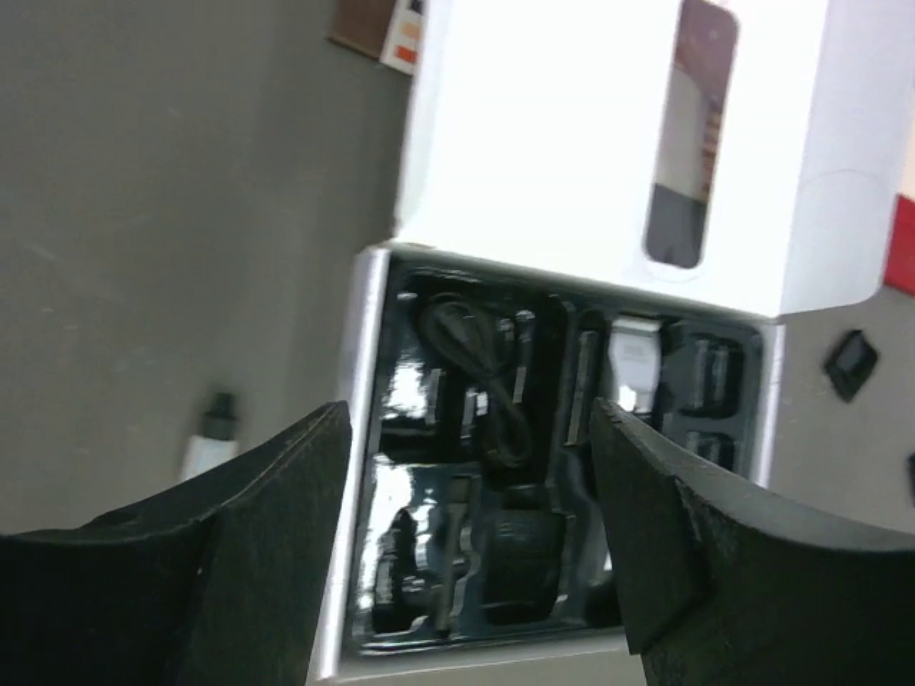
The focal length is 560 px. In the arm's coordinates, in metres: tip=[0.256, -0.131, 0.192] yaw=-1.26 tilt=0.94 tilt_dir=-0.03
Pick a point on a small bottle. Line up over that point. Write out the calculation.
Small bottle: pixel (215, 446)
Where the gripper would land: (365, 383)
Error right in the picture ≈ -0.065 m
Error up in the picture ≈ -0.033 m
Picture right, in the arm's axes = (cos(yaw), sin(yaw)) = (cos(-1.26), sin(-1.26)) = (0.306, -0.952)
Picture up, in the arm's axes = (-sin(yaw), cos(yaw)) = (0.952, 0.306)
Move = error right · picture right + error up · picture up = -0.065 · (0.306, -0.952) + (-0.033) · (0.952, 0.306) = (-0.051, 0.052) m
New position = tip + move = (0.256, -0.131) + (-0.051, 0.052) = (0.205, -0.079) m
Length of the move = √((-0.051)² + 0.052²) = 0.073 m
Lined up before moving (within 0.02 m)? 0.073 ≥ 0.02, so no
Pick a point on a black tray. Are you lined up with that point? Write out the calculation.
Black tray: pixel (529, 572)
Where the gripper would land: (365, 383)
Error right in the picture ≈ 0.095 m
Error up in the picture ≈ -0.112 m
Picture right, in the arm's axes = (cos(yaw), sin(yaw)) = (cos(-1.26), sin(-1.26)) = (0.306, -0.952)
Picture up, in the arm's axes = (-sin(yaw), cos(yaw)) = (0.952, 0.306)
Move = error right · picture right + error up · picture up = 0.095 · (0.306, -0.952) + (-0.112) · (0.952, 0.306) = (-0.078, -0.125) m
New position = tip + move = (0.256, -0.131) + (-0.078, -0.125) = (0.178, -0.256) m
Length of the move = √((-0.078)² + (-0.125)²) = 0.147 m
Lined up (within 0.02 m)? 0.147 ≥ 0.02, so no
